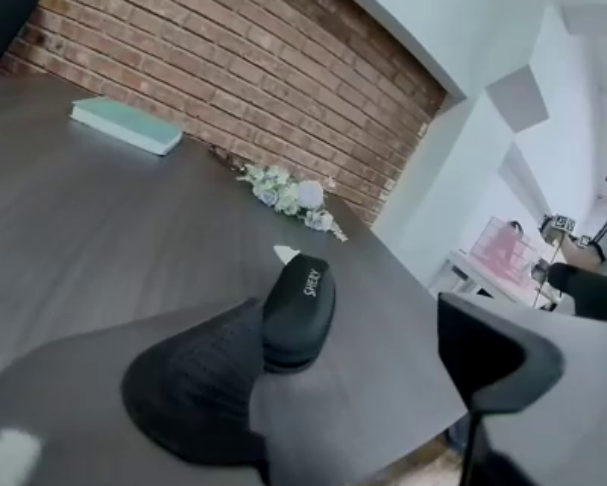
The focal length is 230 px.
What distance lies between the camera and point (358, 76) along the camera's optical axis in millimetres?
672

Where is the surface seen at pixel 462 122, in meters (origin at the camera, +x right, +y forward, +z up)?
(0.635, 0.691, 0.474)

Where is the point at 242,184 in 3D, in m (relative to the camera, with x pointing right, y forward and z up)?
(-0.157, 0.568, 0.140)

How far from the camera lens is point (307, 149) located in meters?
0.798

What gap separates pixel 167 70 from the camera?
54.9cm

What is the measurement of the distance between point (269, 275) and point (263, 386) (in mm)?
158

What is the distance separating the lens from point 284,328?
205 mm

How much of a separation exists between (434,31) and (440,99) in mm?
354

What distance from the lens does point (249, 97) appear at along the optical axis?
65.3cm

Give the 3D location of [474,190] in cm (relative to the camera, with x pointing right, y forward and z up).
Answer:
(82.0, 88.9, 22.3)

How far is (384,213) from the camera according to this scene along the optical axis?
40.20 inches

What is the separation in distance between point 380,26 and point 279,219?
791 millimetres

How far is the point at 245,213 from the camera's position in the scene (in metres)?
0.456

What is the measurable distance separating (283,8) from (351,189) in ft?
2.398

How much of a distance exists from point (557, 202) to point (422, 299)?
2602mm

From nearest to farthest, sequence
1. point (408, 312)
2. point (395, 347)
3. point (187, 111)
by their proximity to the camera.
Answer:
1. point (395, 347)
2. point (408, 312)
3. point (187, 111)

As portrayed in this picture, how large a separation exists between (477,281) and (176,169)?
1338mm

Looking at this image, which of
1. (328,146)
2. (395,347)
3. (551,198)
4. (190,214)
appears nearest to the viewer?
(395,347)

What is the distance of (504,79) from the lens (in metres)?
0.518

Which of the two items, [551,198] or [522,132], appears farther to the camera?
[551,198]

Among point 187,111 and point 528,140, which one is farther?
point 528,140

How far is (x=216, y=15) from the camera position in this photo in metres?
0.481

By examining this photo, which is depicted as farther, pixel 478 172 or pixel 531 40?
pixel 478 172
